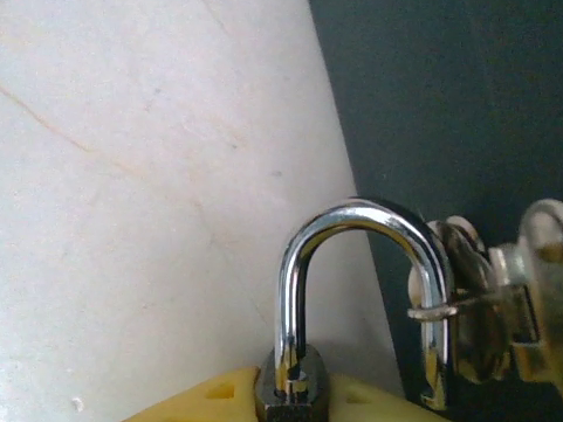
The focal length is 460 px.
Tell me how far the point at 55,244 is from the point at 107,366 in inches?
1.10

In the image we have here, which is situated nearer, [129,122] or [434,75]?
[434,75]

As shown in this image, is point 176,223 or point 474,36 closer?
point 474,36

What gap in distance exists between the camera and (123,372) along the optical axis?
0.10 m

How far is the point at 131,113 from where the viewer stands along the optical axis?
0.10 meters

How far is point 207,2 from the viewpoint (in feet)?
0.35

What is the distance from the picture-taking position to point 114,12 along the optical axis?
10.4 centimetres

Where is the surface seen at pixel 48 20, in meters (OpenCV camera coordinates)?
(-0.051, -0.041, 0.102)

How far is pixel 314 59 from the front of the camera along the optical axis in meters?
0.11

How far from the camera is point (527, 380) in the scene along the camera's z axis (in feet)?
0.18

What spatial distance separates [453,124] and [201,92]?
0.195 feet

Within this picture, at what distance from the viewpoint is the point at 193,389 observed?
8.0 centimetres

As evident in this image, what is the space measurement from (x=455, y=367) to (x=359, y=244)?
1.81 inches

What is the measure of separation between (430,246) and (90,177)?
7.3cm

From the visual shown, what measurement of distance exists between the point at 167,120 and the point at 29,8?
0.04 meters

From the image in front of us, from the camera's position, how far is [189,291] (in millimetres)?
100

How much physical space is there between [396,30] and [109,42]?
6.3cm

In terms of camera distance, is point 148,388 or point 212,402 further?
point 148,388

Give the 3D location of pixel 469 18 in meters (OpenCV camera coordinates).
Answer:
(0.025, -0.026, 0.062)

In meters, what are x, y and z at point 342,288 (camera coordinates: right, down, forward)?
(0.014, 0.018, 0.104)

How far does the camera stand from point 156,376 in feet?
0.32
